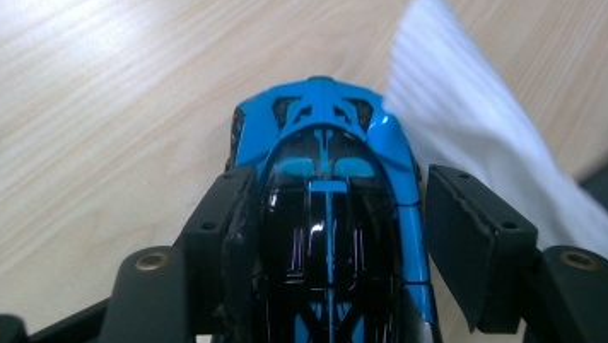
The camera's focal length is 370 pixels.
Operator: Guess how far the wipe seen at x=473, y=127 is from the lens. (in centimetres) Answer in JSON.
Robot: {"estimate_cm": 9.1}
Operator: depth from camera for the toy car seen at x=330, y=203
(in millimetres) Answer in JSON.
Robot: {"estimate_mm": 93}
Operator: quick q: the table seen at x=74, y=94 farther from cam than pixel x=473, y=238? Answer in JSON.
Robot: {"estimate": true}
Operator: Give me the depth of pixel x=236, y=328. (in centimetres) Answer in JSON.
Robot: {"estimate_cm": 8.0}
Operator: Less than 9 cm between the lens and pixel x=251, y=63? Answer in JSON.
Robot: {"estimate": false}
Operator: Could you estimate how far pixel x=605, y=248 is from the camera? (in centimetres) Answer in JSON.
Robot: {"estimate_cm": 8.2}
